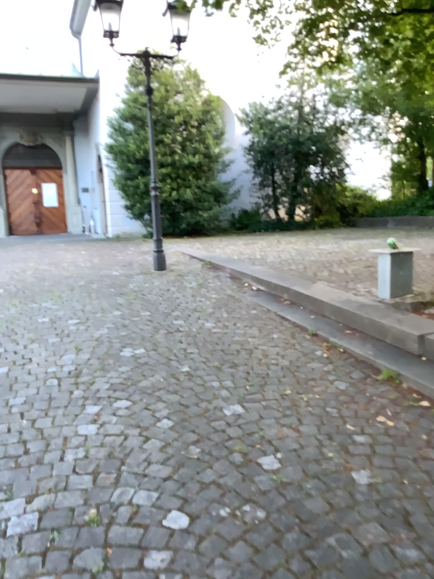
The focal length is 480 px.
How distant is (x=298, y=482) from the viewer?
199cm

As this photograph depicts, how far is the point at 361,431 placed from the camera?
2.38 meters

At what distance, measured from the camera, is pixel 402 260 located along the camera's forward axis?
4.16 metres

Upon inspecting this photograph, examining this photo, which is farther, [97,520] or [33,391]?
[33,391]

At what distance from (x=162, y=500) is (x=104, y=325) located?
259 cm

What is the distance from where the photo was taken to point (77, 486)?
1983 mm

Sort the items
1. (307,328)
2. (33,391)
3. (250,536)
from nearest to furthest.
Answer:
(250,536) → (33,391) → (307,328)

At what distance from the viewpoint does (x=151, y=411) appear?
2623mm

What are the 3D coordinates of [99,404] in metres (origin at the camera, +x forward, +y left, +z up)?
(2.71, 0.67, -0.69)

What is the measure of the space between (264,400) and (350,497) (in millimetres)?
934

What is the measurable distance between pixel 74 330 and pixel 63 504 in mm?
2436

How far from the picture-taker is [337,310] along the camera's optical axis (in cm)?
416

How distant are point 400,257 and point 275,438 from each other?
2.45 metres

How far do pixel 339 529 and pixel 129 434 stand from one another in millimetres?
1119

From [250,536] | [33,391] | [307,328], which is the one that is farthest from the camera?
[307,328]

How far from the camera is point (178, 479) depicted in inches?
79.4

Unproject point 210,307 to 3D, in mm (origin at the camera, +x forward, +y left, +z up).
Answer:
(4918, 61, -253)

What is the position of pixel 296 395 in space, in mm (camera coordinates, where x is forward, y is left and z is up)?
(2818, -474, -667)

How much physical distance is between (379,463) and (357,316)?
1895mm

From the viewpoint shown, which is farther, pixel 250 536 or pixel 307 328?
pixel 307 328

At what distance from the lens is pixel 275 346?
12.2ft

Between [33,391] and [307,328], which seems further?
[307,328]

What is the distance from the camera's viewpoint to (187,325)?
4266 millimetres
